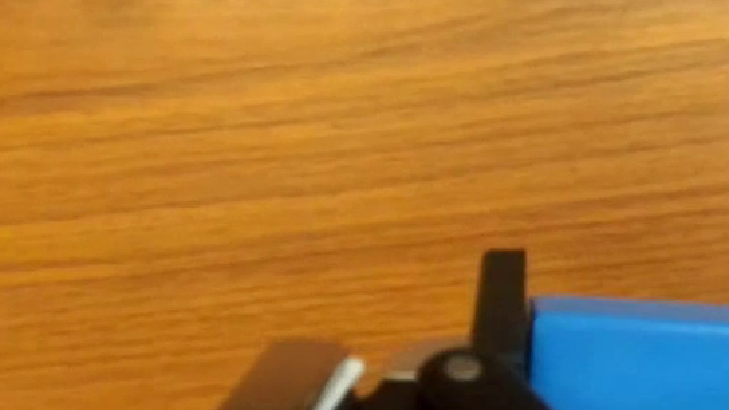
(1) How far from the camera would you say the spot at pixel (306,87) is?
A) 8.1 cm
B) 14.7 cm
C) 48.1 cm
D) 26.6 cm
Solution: D) 26.6 cm
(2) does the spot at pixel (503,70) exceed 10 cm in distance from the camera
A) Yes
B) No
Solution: A) Yes
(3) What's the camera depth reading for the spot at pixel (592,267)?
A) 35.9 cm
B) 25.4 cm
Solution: B) 25.4 cm
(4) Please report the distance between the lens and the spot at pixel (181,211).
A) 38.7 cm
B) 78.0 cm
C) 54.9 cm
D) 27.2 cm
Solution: D) 27.2 cm
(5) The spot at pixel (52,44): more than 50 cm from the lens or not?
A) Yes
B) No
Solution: B) No
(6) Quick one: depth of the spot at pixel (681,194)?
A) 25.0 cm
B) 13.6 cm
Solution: A) 25.0 cm
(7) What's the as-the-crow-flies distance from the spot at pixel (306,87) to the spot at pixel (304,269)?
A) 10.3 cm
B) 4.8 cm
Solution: B) 4.8 cm
